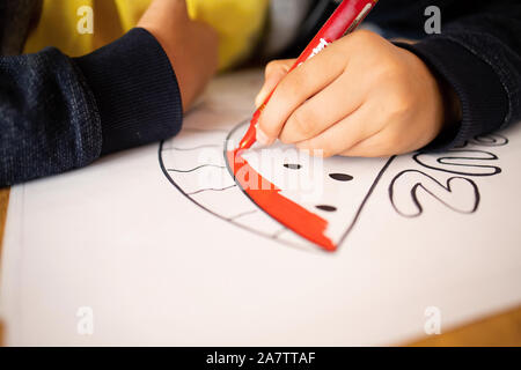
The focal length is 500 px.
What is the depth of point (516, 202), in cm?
26.1
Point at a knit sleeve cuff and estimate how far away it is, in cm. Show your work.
Pixel: (133, 91)
Endpoints: (120, 38), (146, 142)
Apparent span = √((146 − 120)² + (142 − 38)²) = 107 px
Real span ≈ 6.5 cm
Distance = focal length × real span ÷ apparent span = 500 × 6.5 ÷ 107 = 30.4 cm
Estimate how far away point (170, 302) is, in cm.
21.0
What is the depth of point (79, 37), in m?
0.364
